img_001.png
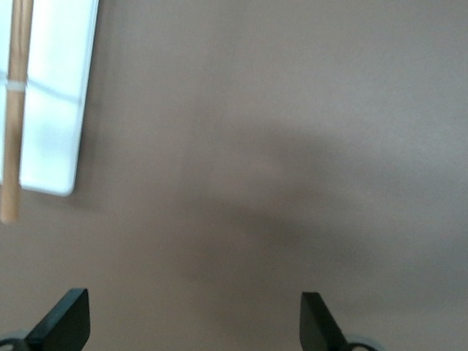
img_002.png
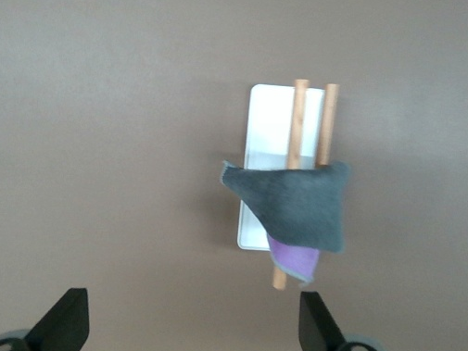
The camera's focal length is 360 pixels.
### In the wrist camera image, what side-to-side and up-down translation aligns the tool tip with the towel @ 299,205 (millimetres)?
99 millimeters to the right and 10 millimeters up.

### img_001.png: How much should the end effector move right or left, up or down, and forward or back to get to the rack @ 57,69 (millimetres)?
158 millimeters to the left, 155 millimeters up and 224 millimeters forward.

